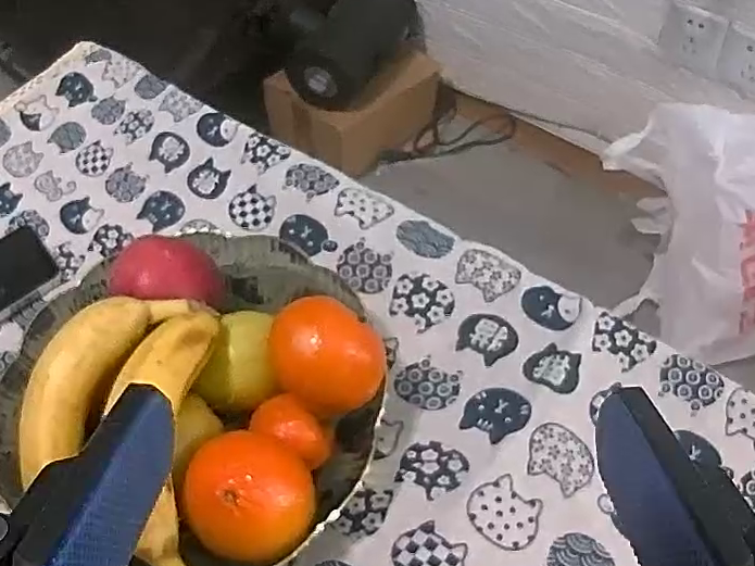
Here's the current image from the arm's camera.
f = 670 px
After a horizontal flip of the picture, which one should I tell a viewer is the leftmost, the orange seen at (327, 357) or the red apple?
the orange
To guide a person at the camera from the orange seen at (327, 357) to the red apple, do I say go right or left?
left
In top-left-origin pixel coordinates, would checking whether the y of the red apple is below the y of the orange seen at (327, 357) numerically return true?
yes
